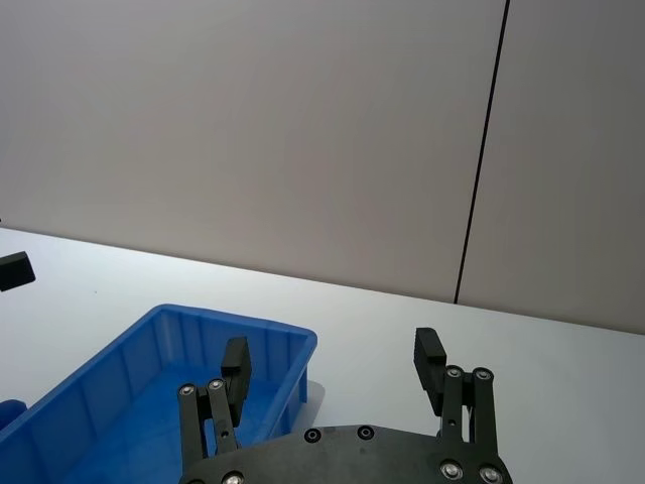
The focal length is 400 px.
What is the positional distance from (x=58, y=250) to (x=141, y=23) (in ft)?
1.33

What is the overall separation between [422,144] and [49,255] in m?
0.63

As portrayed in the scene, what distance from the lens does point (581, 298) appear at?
0.51m

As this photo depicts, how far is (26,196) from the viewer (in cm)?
73.2

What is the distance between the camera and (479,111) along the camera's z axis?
18.22 inches

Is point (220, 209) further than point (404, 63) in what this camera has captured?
Yes

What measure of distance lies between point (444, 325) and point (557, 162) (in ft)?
0.78

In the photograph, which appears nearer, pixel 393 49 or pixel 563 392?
pixel 563 392

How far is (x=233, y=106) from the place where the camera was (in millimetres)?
549

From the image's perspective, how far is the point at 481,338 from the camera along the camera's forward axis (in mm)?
490

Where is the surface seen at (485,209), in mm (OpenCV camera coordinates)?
(209, -42, 503)

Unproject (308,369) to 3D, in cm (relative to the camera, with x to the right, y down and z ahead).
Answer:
(-1.4, 14.0, 43.8)

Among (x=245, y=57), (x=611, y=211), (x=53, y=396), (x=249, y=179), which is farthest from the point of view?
(x=249, y=179)

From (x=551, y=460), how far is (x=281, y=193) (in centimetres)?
43.7

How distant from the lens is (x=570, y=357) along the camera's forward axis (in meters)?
0.46

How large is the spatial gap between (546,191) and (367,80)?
0.26 m

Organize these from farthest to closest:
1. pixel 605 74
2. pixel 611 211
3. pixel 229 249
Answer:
pixel 229 249 > pixel 611 211 > pixel 605 74

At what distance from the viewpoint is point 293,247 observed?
611 mm

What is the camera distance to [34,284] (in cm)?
58.4

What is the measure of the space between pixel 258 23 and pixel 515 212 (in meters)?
0.40

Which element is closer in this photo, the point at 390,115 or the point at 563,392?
the point at 563,392

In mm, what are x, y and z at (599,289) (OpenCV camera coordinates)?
(350, 60, 496)

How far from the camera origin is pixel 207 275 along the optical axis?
2.039 ft
